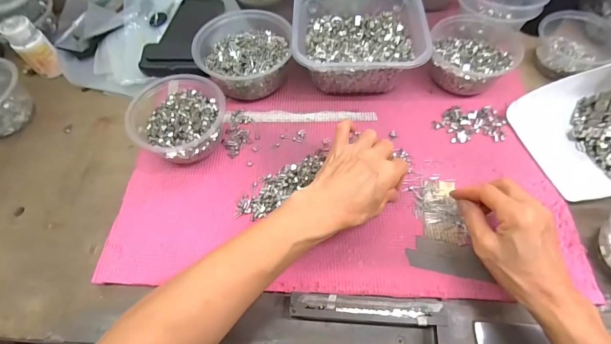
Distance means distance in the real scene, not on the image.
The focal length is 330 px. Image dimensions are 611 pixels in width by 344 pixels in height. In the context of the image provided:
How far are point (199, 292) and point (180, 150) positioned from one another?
19.3 cm

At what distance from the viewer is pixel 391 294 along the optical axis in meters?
0.342

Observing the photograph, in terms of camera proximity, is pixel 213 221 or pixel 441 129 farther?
pixel 441 129

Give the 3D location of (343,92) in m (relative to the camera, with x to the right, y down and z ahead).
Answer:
(0.054, -0.112, 0.469)

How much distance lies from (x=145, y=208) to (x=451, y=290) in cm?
35.7

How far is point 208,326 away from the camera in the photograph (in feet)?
0.857

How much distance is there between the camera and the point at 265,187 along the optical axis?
40.5 centimetres

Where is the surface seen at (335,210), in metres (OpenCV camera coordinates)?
(0.027, 0.035, 0.298)

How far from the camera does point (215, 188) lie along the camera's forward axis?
41.0cm

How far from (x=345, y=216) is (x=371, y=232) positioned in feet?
0.275

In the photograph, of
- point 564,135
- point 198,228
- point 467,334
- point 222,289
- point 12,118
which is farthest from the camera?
point 12,118

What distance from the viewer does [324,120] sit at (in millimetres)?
454

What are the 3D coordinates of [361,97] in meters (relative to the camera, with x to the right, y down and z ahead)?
(0.079, -0.105, 0.470)

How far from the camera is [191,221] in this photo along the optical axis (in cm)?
38.8

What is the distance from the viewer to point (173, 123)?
1.334 ft

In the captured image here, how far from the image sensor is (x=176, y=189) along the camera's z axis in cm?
41.1

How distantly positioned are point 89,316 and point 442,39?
55.6 centimetres

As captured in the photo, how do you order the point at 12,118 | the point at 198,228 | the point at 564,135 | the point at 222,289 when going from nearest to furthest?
1. the point at 222,289
2. the point at 198,228
3. the point at 564,135
4. the point at 12,118

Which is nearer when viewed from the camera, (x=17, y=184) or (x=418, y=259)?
(x=418, y=259)

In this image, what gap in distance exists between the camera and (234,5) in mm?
585

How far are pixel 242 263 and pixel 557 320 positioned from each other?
0.840ft

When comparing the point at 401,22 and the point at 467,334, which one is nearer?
the point at 467,334

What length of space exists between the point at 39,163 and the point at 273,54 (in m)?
0.350
